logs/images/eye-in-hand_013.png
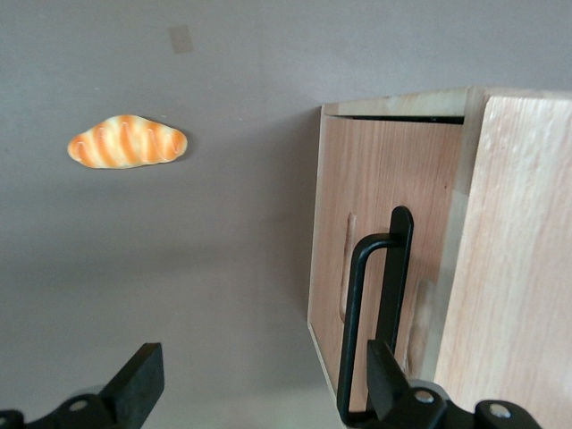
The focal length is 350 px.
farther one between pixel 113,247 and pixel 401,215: pixel 113,247
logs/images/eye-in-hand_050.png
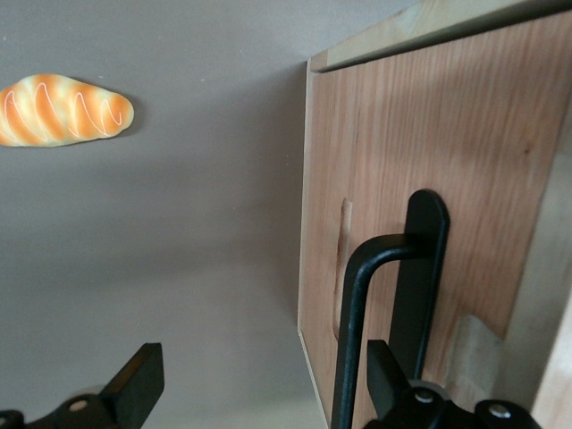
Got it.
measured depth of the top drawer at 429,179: 15.0 cm
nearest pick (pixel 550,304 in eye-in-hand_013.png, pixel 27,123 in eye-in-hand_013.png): pixel 550,304 in eye-in-hand_013.png
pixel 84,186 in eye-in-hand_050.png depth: 36.7 cm
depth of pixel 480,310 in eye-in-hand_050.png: 11.9 cm
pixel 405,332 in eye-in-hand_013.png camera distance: 24.3 cm
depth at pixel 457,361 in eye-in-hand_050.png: 13.4 cm
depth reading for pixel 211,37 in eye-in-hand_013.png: 42.3 cm
